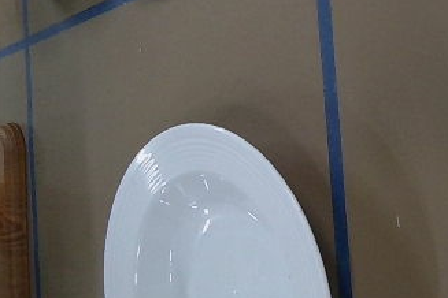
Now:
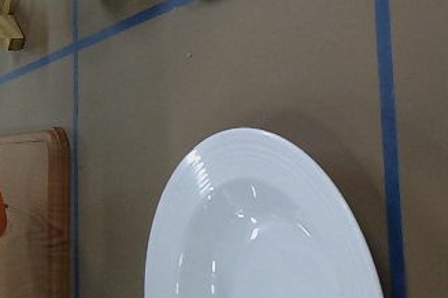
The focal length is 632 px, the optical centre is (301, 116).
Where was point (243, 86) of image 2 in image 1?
[193, 80]
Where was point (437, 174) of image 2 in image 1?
[376, 161]
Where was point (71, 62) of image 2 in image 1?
[23, 57]
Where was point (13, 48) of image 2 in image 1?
out of view
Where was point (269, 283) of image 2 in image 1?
[223, 269]
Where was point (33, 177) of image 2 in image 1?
out of view
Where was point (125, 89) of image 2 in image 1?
[78, 84]
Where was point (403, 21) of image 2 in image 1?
[342, 17]
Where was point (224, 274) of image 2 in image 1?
[180, 262]
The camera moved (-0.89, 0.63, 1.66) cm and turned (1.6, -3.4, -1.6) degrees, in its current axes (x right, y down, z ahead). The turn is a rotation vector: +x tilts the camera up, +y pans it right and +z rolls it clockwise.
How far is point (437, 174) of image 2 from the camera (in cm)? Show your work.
Match in image 1: (376, 161)
Lens distortion: small
With the camera's turn undone = (376, 161) rotated by (-1.6, 3.4, 1.6) degrees = (413, 182)
Disparity in x = 413 - 437 = -24 px
Pixels from centre = 413 - 301 = 112 px
Depth = (focal length · move right - pixels from centre · move ahead) / disparity = (632 · (-0.89) - 112 · 1.66) / (-24) = (-562.48 - 185.92) / (-24) = -748.4 / (-24) = 31.2 cm
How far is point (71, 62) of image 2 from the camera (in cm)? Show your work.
Match in image 1: (23, 57)
Lens distortion: small
With the camera's turn undone = (23, 57) rotated by (-1.6, 3.4, 1.6) degrees = (69, 69)
Disparity in y = 69 - 62 = 7 px, too small to triangulate
Estimated depth ≈ 64.7 cm
